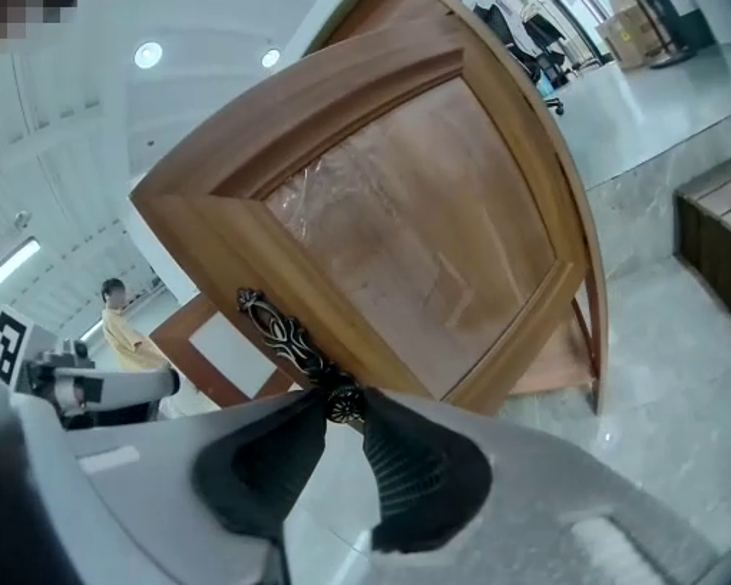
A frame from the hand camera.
the surface at (x=189, y=293) camera distance (inches)	85.2
the surface at (x=168, y=383) vs the surface at (x=238, y=337) farther	surface at (x=238, y=337)
foreground pick, the surface at (x=188, y=379) vs the surface at (x=221, y=353)	surface at (x=188, y=379)
direct distance the surface at (x=221, y=353)–the surface at (x=188, y=379) (inches)	3.2
